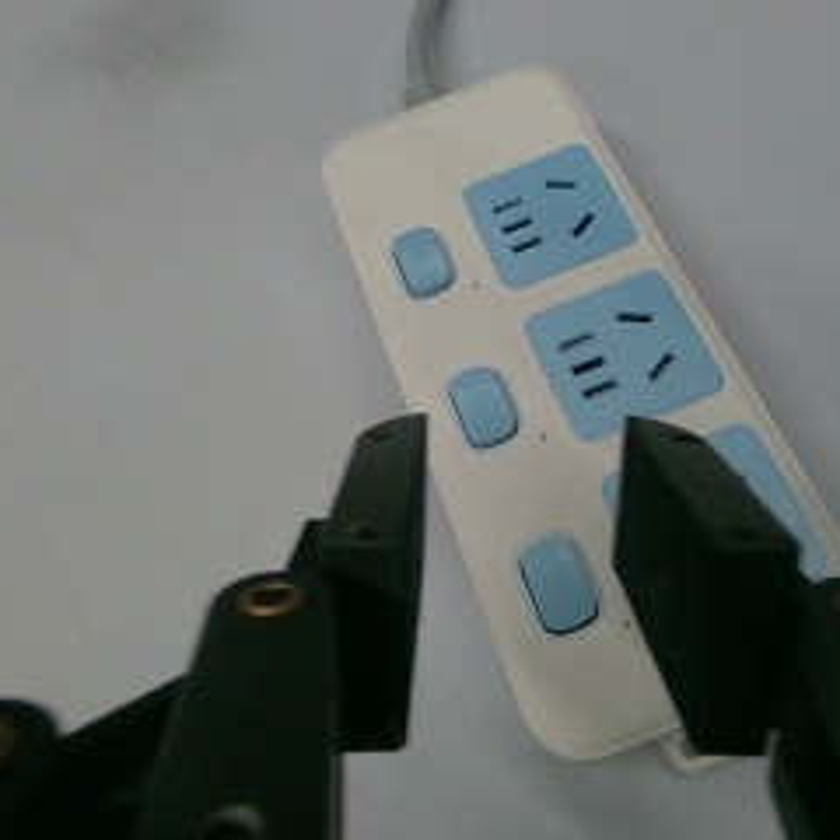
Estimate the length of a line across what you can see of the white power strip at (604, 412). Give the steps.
Real span ≈ 7.0 cm
Endpoints: (436, 477), (737, 361)
Apparent span = √((737 - 436)² + (477 - 361)²) = 323 px
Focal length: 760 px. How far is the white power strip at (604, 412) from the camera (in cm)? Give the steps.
Distance = focal length × real span / apparent span = 760 × 7.0 / 323 = 16.5 cm
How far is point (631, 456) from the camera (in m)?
0.10
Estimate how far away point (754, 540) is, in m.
0.07
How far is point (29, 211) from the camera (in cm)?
25.3
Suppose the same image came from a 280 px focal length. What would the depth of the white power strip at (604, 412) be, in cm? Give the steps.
Distance = focal length × real span / apparent span = 280 × 7.0 / 323 = 6.1 cm
